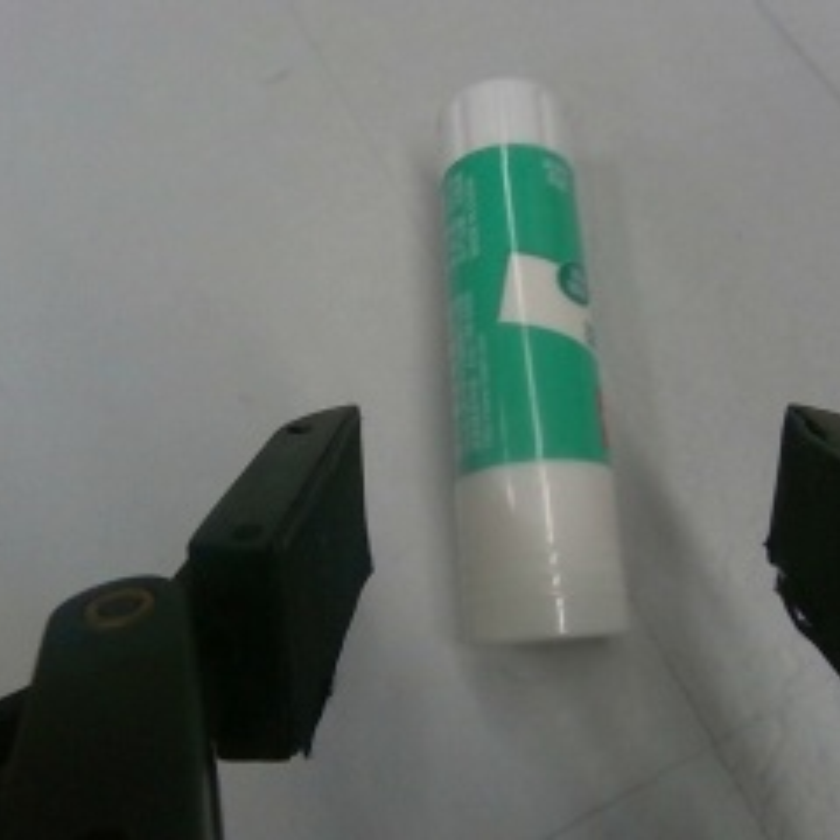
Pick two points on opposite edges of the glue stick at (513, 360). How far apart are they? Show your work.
Physical size: about 2.3 cm
Edge pixels: (451, 364), (591, 356)
Size in pixels = sqrt((591 - 451)^2 + (364 - 356)^2) = 140 px
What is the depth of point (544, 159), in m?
0.131
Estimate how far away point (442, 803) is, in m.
0.124
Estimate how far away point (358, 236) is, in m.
0.154
